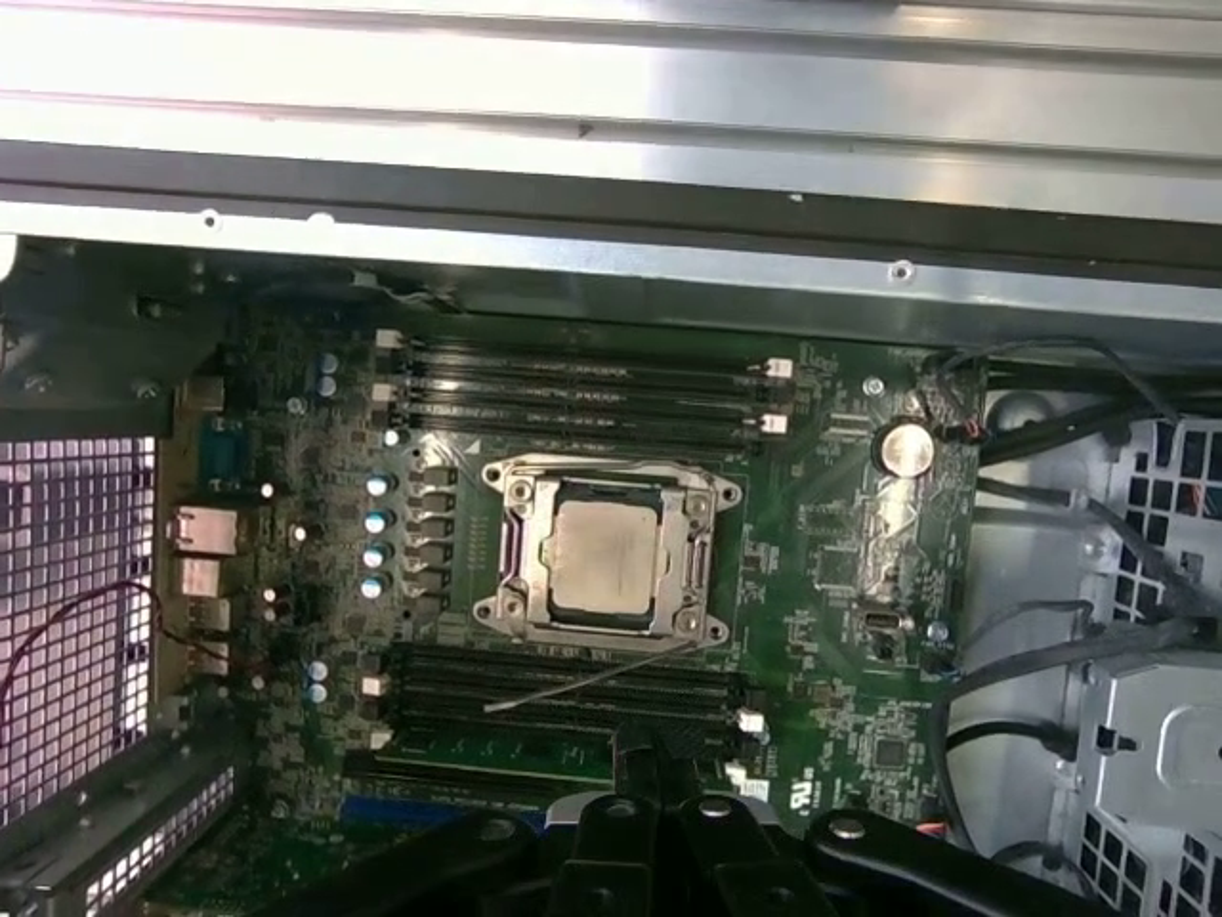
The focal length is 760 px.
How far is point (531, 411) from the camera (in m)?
0.303
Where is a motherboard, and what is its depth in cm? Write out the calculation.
Location: (499, 511)
Edges: (188, 598), (954, 653)
Apparent size = √((954 - 188)² + (653 - 598)²) = 768 px
Actual size ≈ 30.7 cm
Distance = focal length · actual size / apparent size = 760 · 30.7 / 768 = 30.4 cm
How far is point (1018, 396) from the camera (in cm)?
31.2
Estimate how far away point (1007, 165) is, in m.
0.313
